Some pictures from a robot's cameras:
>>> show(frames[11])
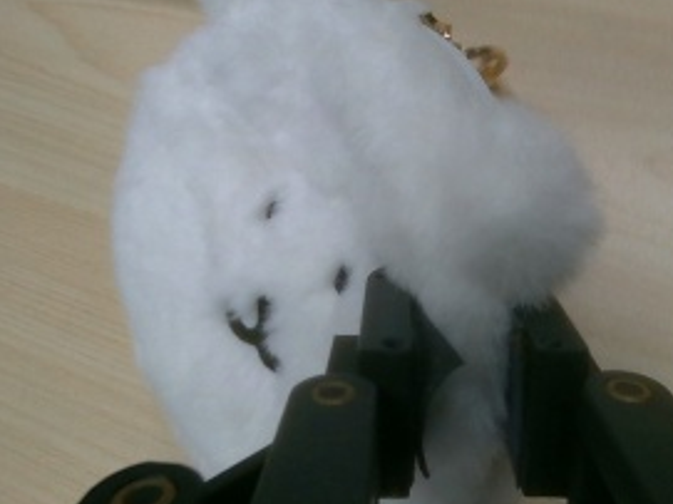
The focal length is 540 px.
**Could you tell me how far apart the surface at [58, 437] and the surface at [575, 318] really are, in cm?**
18.3 centimeters.

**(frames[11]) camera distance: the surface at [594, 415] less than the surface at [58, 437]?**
Yes.

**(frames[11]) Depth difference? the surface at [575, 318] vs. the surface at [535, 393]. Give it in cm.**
7.9 centimeters.

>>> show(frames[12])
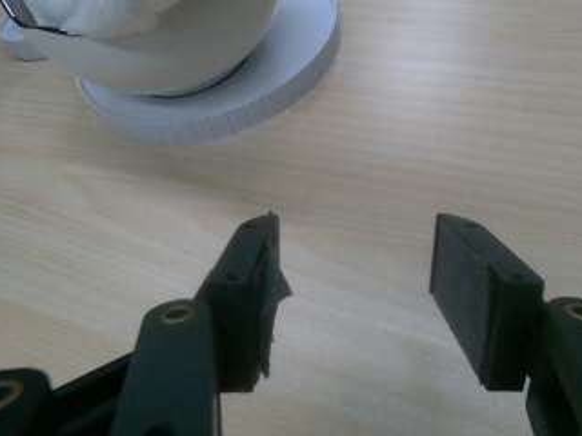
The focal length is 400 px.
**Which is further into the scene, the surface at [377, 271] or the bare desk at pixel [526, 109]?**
The bare desk at pixel [526, 109].

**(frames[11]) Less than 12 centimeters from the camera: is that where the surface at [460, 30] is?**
No.

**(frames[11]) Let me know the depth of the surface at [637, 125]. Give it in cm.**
15.1 centimeters.

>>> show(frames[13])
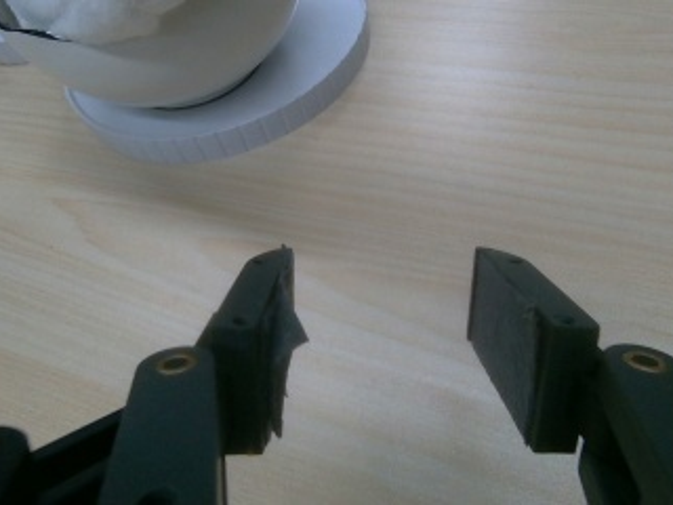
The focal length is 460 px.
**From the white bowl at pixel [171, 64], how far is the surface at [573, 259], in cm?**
16.5 centimeters.

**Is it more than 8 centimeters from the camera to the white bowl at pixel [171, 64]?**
Yes.

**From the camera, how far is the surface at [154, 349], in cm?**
17.1 centimeters.

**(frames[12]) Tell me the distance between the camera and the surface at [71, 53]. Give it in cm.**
17.7 centimeters.

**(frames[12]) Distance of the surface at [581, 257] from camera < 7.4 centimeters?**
No.

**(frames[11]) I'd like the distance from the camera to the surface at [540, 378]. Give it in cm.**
7.3 centimeters.

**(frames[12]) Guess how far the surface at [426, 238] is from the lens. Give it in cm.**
16.2 centimeters.

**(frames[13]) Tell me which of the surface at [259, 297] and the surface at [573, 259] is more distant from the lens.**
The surface at [573, 259].

